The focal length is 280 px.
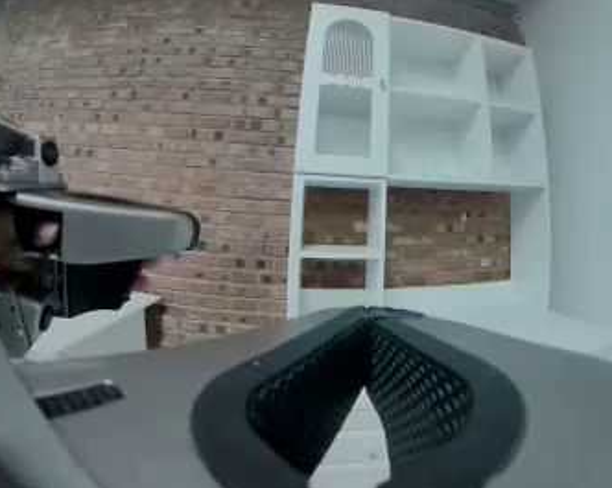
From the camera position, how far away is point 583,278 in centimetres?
91.2

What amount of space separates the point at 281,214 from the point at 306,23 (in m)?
0.960

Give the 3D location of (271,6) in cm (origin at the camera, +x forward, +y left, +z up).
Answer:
(109.8, 23.3, 117.4)

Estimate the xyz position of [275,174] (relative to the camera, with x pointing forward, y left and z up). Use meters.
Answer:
(1.189, 0.137, 0.297)

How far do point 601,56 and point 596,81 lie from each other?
12.6 centimetres

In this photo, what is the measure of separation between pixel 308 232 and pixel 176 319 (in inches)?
28.15

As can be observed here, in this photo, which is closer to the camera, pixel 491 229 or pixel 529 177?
pixel 529 177

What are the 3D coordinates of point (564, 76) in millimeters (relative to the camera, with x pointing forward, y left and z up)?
(819, -1261, 764)

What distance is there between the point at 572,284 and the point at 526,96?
932mm

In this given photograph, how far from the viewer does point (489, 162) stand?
853mm

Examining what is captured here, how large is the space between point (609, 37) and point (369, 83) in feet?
3.752

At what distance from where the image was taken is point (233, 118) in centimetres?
116.5

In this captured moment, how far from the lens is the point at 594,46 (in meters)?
0.606

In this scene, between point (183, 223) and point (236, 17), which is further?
point (236, 17)

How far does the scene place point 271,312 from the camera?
125.3 centimetres

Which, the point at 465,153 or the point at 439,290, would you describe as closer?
the point at 465,153

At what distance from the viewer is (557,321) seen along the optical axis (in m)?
0.775

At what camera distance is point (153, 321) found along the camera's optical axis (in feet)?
4.160

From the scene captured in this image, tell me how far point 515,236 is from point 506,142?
18.07 inches

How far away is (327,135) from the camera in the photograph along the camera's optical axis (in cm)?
90.9

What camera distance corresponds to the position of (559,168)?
98.5 centimetres
